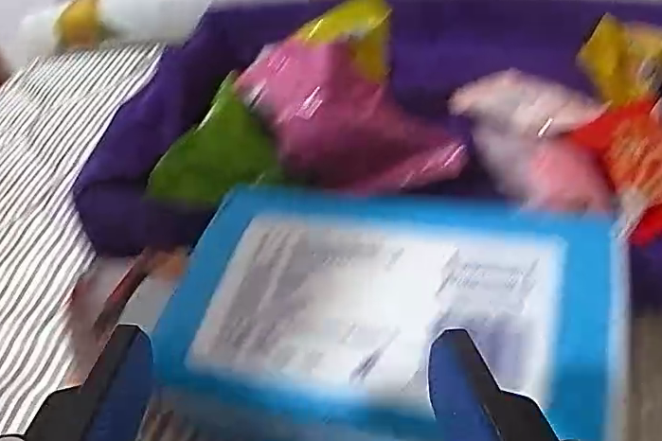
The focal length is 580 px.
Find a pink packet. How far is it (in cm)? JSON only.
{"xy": [343, 137], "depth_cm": 26.6}
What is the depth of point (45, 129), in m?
0.44
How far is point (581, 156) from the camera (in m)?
0.25
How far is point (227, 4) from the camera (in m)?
0.42
